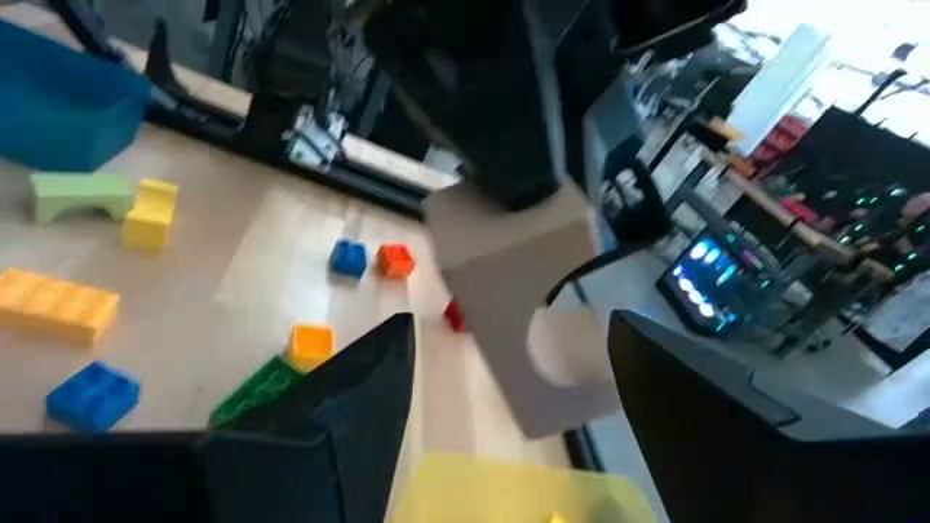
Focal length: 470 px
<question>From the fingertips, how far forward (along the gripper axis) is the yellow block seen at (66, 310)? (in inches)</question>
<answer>7.0</answer>
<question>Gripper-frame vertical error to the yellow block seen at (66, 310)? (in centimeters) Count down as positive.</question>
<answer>8.0</answer>
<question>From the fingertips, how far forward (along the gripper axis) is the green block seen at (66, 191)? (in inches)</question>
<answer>10.5</answer>
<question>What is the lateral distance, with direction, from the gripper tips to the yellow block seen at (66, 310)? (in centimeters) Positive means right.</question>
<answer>-26.9</answer>
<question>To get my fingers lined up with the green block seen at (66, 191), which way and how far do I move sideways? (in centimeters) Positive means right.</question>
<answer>-32.4</answer>
